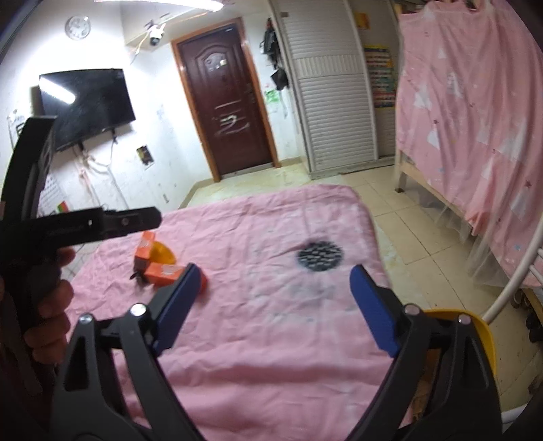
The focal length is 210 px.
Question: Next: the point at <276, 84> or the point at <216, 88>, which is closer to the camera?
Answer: The point at <276, 84>.

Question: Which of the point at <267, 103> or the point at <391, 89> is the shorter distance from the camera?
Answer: The point at <391, 89>.

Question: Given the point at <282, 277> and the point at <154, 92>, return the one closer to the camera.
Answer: The point at <282, 277>.

